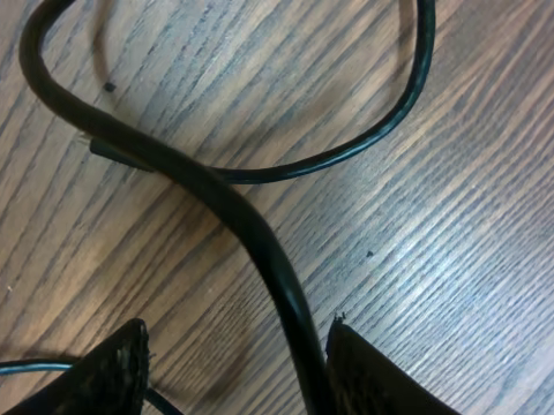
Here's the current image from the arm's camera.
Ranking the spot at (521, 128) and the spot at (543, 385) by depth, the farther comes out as the spot at (543, 385).
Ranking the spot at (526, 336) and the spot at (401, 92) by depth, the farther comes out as the spot at (526, 336).
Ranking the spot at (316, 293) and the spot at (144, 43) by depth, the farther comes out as the spot at (316, 293).
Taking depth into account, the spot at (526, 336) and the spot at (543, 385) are 24 mm apart.
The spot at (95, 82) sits 121 mm from the camera.
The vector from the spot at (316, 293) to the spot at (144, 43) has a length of 107 mm.
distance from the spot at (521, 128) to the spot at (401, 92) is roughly 44 mm
